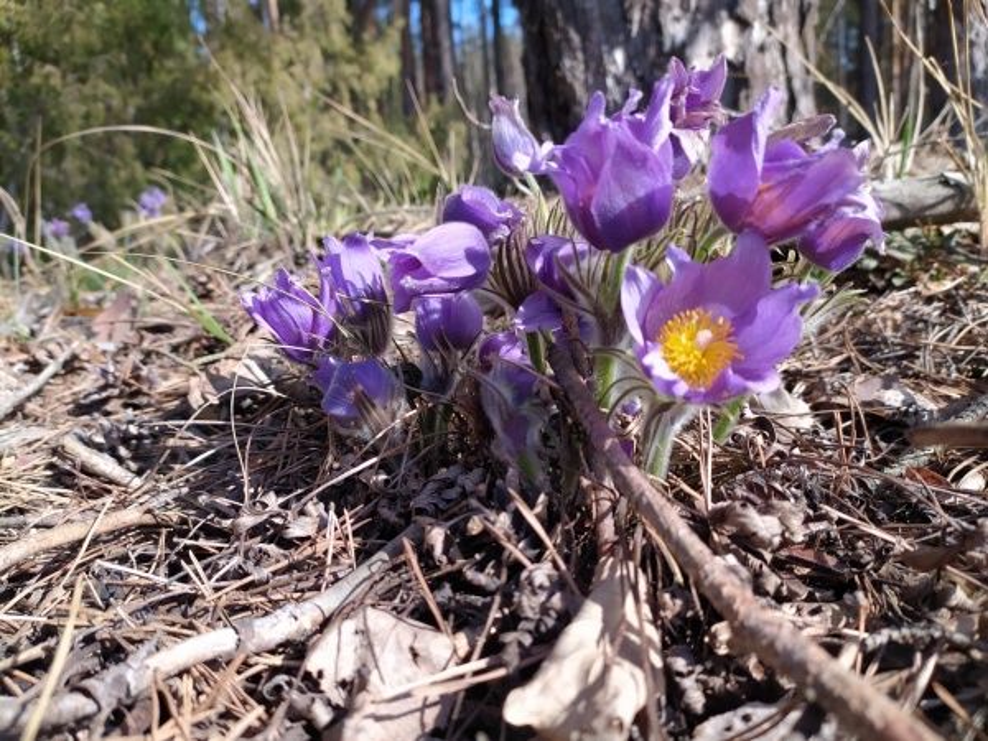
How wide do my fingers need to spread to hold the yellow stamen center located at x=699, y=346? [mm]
About 19 millimetres.
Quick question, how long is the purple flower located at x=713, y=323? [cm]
About 4.9 centimetres.
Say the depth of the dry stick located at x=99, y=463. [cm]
About 37.7 centimetres.
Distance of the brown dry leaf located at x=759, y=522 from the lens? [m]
About 0.265 metres.
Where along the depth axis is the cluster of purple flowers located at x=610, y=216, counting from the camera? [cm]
About 25.7 centimetres.
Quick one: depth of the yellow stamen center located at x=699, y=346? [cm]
About 26.1 centimetres.
